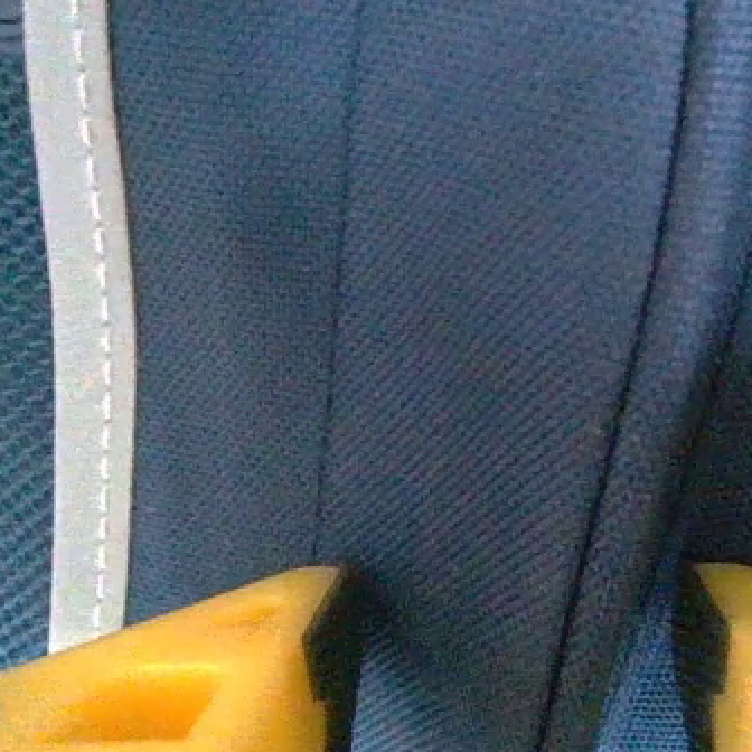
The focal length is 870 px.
Question: Forward distance along the approach axis, fingertips to the backpack seen at (495,195)? (in m)
Answer: Roughly 0.009 metres.

Question: What is the two-direction offset between the gripper axis and the backpack seen at (495,195)? (in m)
Answer: Approximately 0.002 metres to the left and 0.043 metres up.

